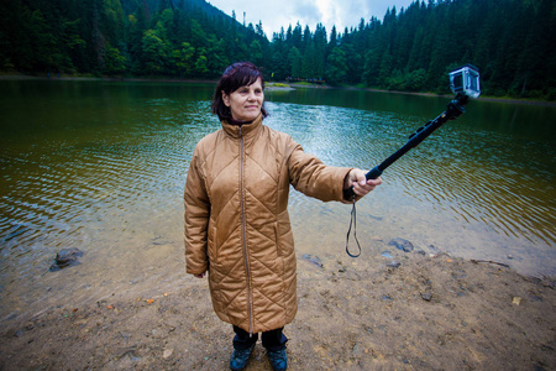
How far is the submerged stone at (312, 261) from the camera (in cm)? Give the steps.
Edge pixels: (302, 255), (323, 266)
Physical size: about 42.6 cm
Size in pixels = sqrt((323 - 302)^2 + (266 - 255)^2) = 24 px
Focal length: about 270 px
Depth = focal length * physical size / size in pixels = 270 * 42.6 / 24 = 479.2 cm
